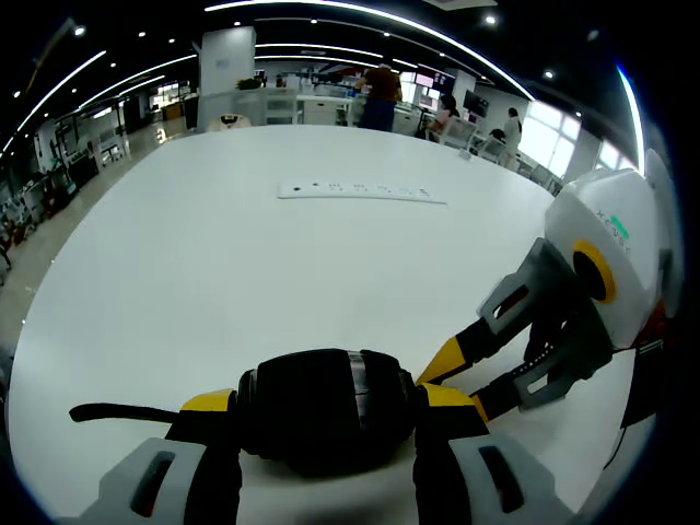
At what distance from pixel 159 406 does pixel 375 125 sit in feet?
9.519

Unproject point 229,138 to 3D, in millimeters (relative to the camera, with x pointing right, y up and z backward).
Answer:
(-316, 416, -549)

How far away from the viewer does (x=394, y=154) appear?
0.547 m

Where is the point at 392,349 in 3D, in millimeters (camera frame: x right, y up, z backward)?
(45, -57, -173)

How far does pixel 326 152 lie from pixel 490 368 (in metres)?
0.511

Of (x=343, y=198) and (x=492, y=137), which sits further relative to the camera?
(x=492, y=137)

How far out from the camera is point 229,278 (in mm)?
201

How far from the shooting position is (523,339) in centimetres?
18.8

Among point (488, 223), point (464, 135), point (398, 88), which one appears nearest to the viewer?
point (488, 223)

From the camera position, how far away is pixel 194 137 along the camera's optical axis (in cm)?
58.6

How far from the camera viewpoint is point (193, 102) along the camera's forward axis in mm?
3119

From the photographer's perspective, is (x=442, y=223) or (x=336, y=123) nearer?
(x=442, y=223)

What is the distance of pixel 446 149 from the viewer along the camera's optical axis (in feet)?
2.640

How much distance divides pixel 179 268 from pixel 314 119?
2.943 meters

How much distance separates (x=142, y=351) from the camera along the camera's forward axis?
136 mm

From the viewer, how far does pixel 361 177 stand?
39.0 cm

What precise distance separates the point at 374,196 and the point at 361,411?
0.327m
